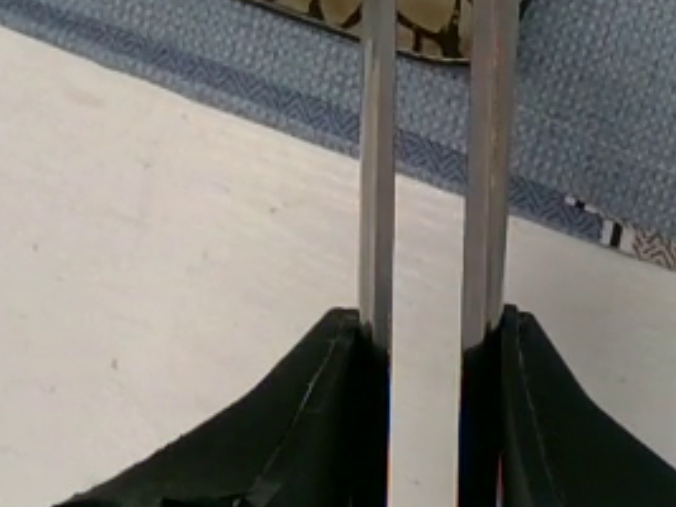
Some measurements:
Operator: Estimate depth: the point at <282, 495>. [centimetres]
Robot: Roughly 9.0 centimetres.
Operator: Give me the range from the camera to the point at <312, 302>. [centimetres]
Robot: Roughly 28.0 centimetres.
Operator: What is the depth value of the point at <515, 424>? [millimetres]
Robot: Roughly 103 millimetres.
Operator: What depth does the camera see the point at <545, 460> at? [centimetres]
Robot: Roughly 9.0 centimetres.
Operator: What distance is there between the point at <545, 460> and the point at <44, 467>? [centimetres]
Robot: Roughly 26.5 centimetres.
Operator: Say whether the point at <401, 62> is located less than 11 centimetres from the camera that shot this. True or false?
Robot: False.
